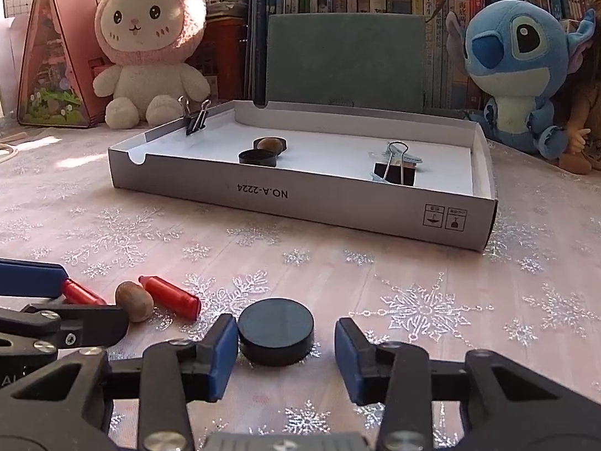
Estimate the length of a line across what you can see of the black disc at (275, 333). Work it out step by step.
Actual size ~ 2.8 cm
Edge pixels: (275, 298), (275, 366)
Apparent size = 366 - 298 = 68 px
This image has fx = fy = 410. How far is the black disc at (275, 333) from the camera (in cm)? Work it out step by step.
Distance from the camera = focal length * actual size / apparent size = 410 * 2.8 / 68 = 16.9 cm
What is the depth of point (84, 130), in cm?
53.3
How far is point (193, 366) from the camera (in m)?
0.094
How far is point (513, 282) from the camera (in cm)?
21.2
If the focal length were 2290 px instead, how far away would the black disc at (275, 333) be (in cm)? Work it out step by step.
Distance from the camera = focal length * actual size / apparent size = 2290 * 2.8 / 68 = 94.3 cm
